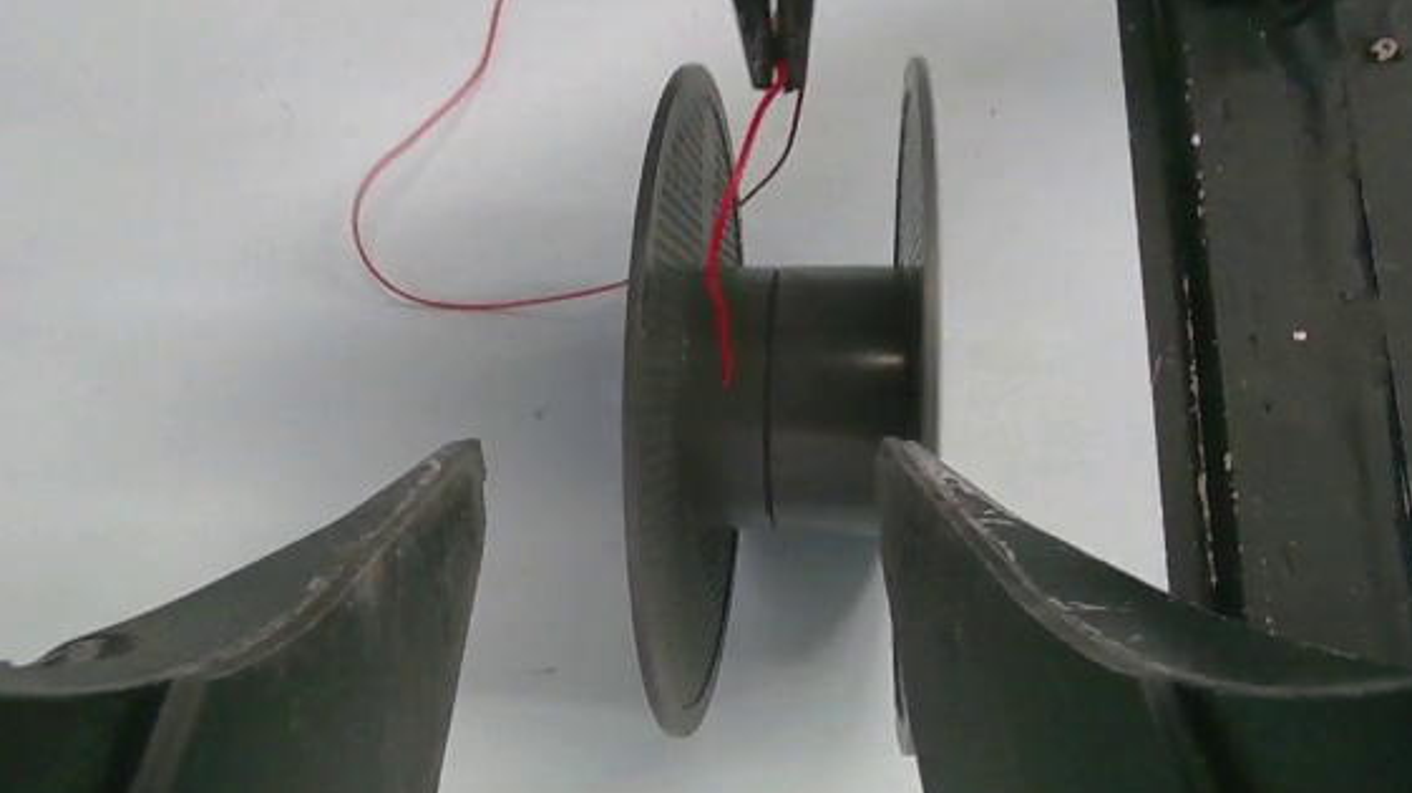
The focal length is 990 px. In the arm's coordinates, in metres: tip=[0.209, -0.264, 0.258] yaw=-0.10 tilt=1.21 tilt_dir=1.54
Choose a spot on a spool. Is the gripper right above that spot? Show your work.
Spool: pixel (768, 451)
Going straight down, the gripper lands at: (800, 596)
Error right in the picture ≈ 0.002 m
Error up in the picture ≈ 0.029 m
Picture right, in the arm's axes = (cos(yaw), sin(yaw)) = (cos(-0.10), sin(-0.10)) = (0.995, -0.100)
Picture up, in the arm's axes = (-sin(yaw), cos(yaw)) = (0.100, 0.995)
Move = error right × picture right + error up × picture up = 0.002 × (0.995, -0.100) + 0.029 × (0.100, 0.995) = (0.005, 0.029) m
Goal = tip + move = (0.209, -0.264) + (0.005, 0.029) = (0.214, -0.235) m
Length of the move = √(0.005² + 0.029²) = 0.029 m
Lined up (within 0.02 m)? 0.029 ≥ 0.02, so no
